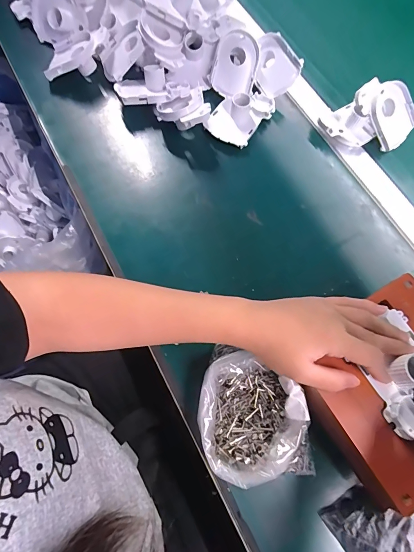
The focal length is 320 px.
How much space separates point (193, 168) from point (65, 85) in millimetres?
227

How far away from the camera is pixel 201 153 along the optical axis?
17.53 inches

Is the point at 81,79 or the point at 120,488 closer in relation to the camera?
the point at 120,488

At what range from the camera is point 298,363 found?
0.870 feet

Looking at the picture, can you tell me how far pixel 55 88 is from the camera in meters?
0.46

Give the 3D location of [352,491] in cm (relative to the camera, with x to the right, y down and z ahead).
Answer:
(14.5, 21.5, 31.9)

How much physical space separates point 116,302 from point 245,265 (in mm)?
165

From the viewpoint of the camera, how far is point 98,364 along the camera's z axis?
1.547ft

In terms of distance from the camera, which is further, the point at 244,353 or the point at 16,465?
the point at 244,353

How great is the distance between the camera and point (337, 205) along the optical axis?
0.42 m

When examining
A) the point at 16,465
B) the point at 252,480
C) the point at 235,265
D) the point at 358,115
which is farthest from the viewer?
the point at 358,115

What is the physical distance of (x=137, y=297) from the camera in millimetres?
298

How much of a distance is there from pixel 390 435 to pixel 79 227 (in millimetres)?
455

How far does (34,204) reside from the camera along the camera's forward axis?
65.0 cm

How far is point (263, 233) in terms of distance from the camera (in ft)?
1.33

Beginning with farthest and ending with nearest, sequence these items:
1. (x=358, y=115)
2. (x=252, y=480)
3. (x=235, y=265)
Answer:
(x=358, y=115), (x=235, y=265), (x=252, y=480)

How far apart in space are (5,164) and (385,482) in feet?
2.74

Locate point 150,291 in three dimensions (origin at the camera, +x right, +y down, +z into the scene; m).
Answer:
(-0.054, 0.015, 0.302)

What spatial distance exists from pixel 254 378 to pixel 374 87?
1.302ft

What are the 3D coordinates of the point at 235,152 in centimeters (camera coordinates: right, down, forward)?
(3.9, -17.3, 44.6)

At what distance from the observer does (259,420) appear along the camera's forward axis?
311mm

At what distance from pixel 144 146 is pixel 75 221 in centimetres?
15.3

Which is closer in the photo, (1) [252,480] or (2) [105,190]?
(1) [252,480]
